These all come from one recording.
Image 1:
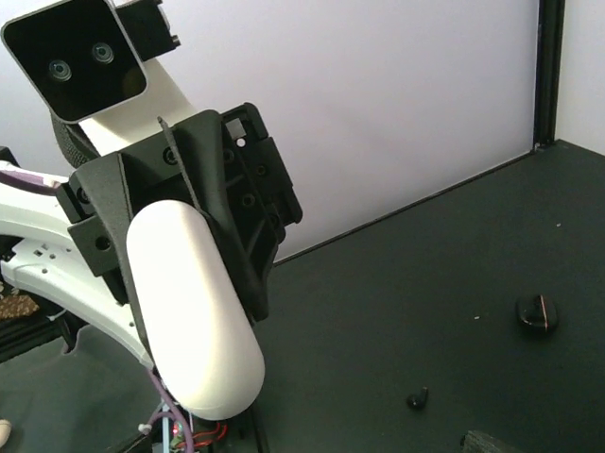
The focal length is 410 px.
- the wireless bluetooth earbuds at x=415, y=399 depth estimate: 47 cm
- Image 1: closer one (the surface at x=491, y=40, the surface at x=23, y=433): The surface at x=23, y=433
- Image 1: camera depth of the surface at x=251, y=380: 10 cm
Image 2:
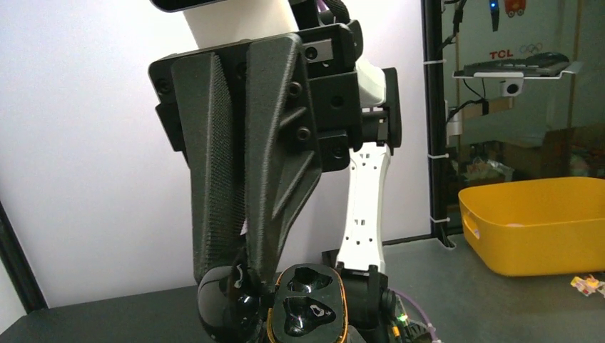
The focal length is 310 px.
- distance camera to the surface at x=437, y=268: 64 cm
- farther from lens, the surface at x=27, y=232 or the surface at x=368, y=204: The surface at x=27, y=232
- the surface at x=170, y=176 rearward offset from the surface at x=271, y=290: 60 cm
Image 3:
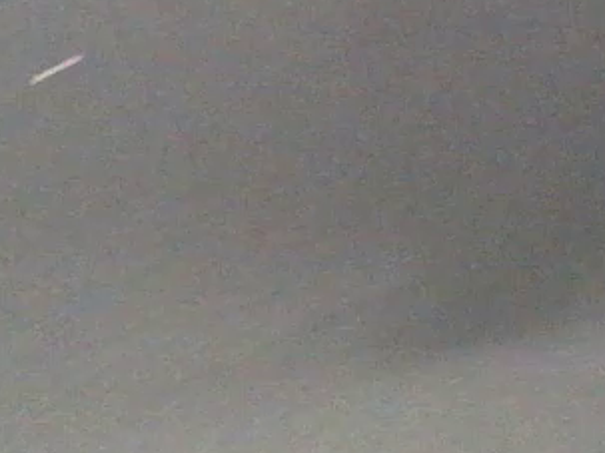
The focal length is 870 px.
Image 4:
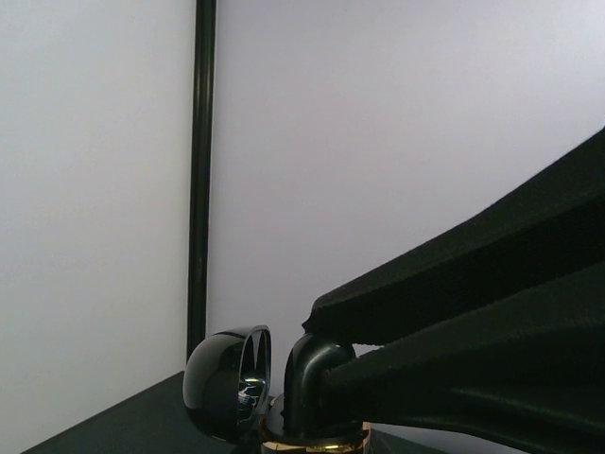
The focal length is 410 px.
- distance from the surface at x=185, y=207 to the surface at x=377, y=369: 81 cm
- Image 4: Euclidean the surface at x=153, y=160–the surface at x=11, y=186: 25 cm
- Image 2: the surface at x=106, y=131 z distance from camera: 66 cm
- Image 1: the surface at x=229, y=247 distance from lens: 13 cm
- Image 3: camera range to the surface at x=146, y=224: 18 cm
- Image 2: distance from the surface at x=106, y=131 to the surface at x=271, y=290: 71 cm
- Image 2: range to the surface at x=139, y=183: 70 cm
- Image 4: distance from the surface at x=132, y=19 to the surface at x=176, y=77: 13 cm
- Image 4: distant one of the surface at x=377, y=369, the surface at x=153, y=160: The surface at x=153, y=160
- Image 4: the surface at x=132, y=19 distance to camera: 68 cm
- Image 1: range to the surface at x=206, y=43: 59 cm
